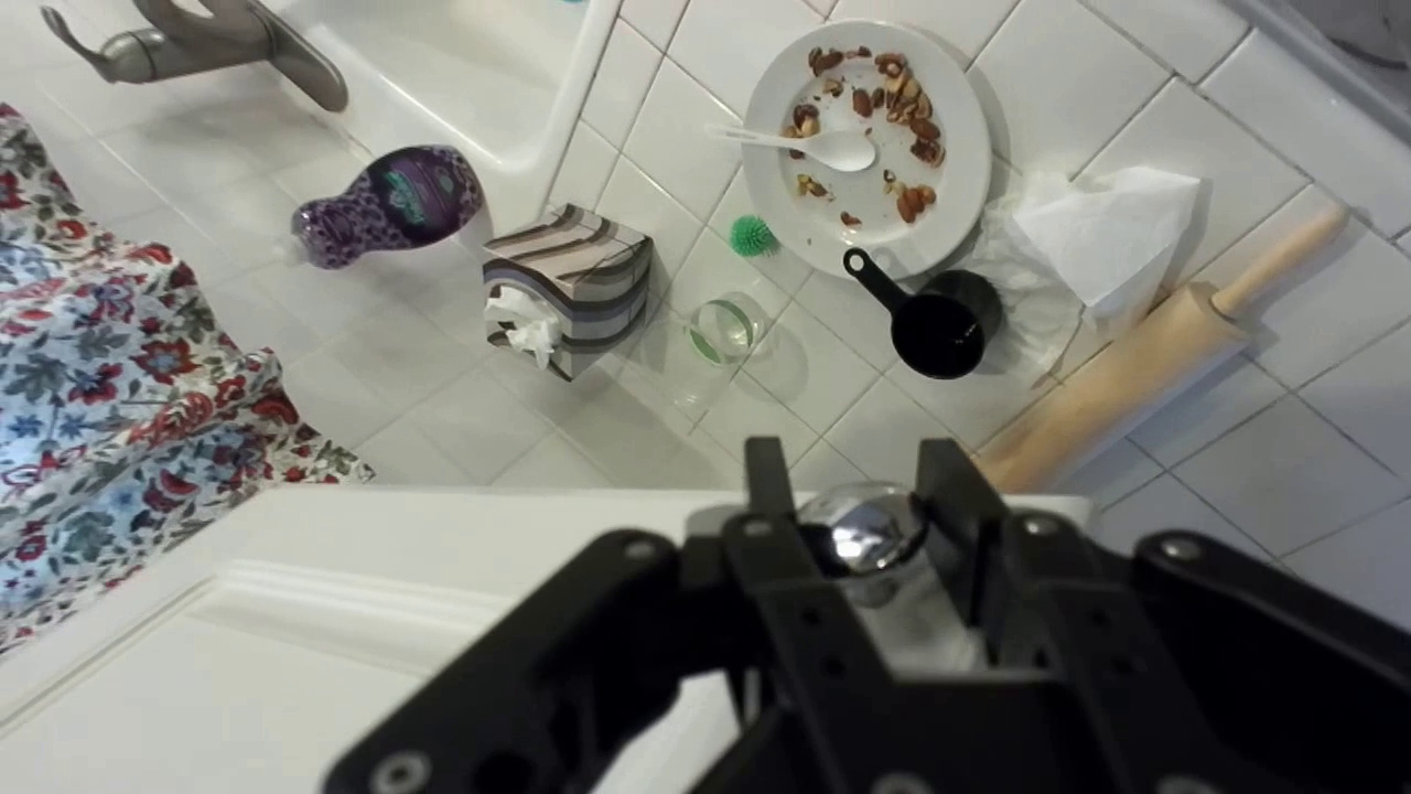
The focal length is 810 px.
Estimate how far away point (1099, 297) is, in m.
0.563
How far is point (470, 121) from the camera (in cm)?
93.7
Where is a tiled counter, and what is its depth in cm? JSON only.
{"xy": [1076, 87], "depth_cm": 57.1}
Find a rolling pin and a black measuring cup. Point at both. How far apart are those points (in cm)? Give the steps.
Rolling pin: pixel (1129, 382), depth: about 60.0 cm
Black measuring cup: pixel (937, 336), depth: about 65.3 cm
Gap across the image: about 13.3 cm
Depth gap = 65.3 - 60.0 = 5.3 cm
Total distance = sqrt(gap across the image^2 + depth gap^2) = sqrt(13.3^2 + 5.3^2) = 14.3 cm
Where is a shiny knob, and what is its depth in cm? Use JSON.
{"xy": [864, 528], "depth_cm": 18.1}
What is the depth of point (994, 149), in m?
0.620
